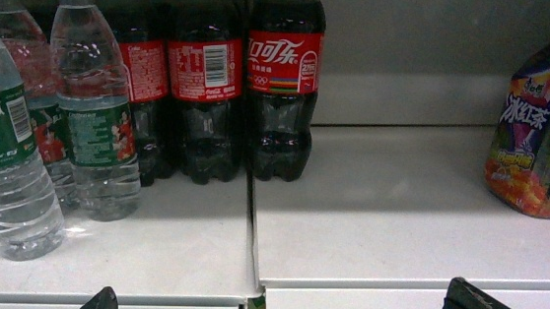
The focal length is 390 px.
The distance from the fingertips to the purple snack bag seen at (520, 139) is 15.6 inches.
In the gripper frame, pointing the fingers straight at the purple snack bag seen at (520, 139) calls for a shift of 10.2 inches right and 2.5 inches down.
